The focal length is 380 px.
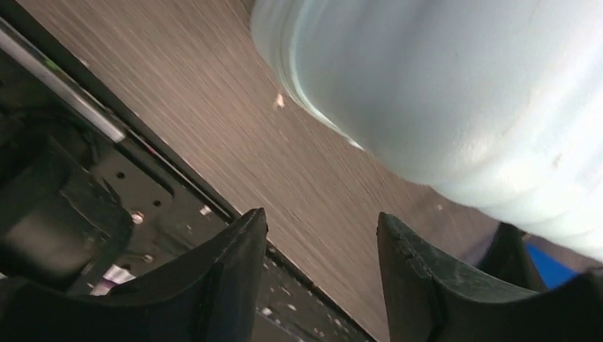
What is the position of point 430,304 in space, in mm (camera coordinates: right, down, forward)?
(24, 25, 69)

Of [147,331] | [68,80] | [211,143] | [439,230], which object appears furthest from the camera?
[439,230]

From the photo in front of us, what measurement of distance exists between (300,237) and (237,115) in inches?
6.64

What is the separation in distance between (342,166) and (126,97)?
0.702 ft

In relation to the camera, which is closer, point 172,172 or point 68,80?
point 68,80

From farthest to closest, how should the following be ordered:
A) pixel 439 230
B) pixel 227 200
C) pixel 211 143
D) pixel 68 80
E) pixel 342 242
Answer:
pixel 439 230 > pixel 342 242 > pixel 227 200 > pixel 211 143 > pixel 68 80

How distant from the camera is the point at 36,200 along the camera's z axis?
18.3cm

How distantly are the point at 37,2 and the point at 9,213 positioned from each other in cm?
15.8

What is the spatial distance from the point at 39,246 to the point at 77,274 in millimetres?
24

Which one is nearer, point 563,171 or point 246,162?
point 563,171

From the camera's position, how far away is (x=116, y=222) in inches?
8.68

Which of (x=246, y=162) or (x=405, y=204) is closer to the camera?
(x=246, y=162)

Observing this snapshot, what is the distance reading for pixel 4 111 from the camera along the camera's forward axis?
0.274m

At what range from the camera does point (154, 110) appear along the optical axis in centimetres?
31.6

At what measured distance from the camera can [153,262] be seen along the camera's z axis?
382 mm

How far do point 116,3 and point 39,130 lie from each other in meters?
0.100

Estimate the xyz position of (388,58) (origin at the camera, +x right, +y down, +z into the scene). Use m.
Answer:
(0.036, -0.047, 0.156)

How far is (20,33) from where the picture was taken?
0.876ft

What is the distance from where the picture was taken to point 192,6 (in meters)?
0.286

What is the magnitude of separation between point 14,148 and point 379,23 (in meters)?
0.185

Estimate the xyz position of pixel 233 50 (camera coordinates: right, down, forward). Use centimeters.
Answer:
(-5.4, -9.7, 31.1)

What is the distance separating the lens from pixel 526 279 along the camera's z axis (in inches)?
13.91

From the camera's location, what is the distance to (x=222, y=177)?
1.205ft
